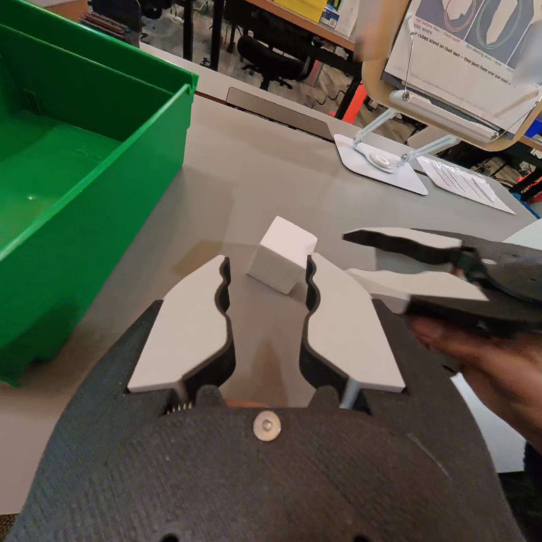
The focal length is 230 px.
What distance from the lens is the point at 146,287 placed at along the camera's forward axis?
19.9 cm

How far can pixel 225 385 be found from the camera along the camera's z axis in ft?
0.57

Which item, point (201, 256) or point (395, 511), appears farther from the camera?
point (201, 256)

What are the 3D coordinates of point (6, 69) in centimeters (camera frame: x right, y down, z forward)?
(-28.3, -21.6, 24.3)

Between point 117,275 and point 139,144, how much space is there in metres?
0.11

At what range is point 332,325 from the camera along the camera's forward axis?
0.08 m

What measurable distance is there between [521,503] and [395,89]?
523 millimetres

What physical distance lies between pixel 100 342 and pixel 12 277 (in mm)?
91

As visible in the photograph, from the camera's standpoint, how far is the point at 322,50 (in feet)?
4.64

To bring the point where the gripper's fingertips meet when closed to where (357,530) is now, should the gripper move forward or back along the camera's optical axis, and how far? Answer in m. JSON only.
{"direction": "back", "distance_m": 0.107}

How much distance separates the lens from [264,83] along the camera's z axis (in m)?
1.84

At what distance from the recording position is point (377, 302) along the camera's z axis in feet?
0.29

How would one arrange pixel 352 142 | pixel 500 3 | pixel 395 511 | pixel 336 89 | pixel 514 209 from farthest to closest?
1. pixel 336 89
2. pixel 514 209
3. pixel 352 142
4. pixel 500 3
5. pixel 395 511

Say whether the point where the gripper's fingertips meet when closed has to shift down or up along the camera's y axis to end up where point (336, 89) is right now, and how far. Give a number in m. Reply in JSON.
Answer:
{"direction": "up", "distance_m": 3.073}

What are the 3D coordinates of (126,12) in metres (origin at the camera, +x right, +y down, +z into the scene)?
(-0.246, -0.440, 0.387)

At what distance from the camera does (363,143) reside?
1.902ft

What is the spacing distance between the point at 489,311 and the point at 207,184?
305 mm

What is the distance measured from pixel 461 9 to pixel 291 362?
52.7cm

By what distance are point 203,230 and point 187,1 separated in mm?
1942

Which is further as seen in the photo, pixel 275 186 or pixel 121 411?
pixel 275 186

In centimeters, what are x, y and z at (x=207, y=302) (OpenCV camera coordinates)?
(-2.5, 1.2, 8.9)

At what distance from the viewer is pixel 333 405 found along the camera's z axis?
0.06 meters

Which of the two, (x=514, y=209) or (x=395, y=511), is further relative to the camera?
(x=514, y=209)

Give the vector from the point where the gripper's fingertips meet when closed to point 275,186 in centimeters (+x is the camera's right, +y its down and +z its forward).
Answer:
(0.9, -12.3, 21.0)

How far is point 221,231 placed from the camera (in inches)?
10.41

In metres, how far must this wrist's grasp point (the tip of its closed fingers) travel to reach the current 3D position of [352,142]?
0.56

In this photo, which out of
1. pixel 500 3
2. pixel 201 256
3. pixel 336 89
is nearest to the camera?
pixel 201 256
